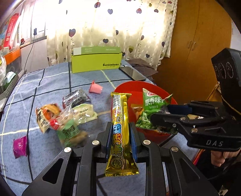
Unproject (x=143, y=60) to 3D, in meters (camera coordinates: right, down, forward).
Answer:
(0.210, -0.363, 0.749)

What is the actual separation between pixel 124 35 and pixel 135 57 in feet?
0.977

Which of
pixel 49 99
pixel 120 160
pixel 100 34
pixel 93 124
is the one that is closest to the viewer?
pixel 120 160

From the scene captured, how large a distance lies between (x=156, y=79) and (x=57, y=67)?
3.651ft

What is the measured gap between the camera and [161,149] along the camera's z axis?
2.72 inches

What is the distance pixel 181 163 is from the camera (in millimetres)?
47

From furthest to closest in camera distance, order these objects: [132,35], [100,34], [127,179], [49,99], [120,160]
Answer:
[132,35]
[100,34]
[49,99]
[127,179]
[120,160]

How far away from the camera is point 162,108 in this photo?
5.22 inches

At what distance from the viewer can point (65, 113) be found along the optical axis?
0.178m

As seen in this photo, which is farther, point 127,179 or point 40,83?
point 40,83

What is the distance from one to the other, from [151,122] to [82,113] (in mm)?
173

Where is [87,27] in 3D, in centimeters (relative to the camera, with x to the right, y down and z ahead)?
(-24.8, -56.7, 50.7)

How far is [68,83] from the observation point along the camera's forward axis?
342 mm

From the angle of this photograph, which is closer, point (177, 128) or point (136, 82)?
point (177, 128)

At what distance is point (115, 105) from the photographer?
13.3cm

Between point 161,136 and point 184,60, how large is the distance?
949mm

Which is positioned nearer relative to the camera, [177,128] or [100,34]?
[177,128]

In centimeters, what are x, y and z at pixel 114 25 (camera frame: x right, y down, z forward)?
(-4.5, -60.5, 56.2)

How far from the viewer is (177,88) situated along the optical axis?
0.894 m

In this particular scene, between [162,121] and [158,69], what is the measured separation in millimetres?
1127

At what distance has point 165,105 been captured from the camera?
13.6 centimetres

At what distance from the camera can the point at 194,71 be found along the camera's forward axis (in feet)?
2.190

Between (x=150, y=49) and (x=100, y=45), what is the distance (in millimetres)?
533
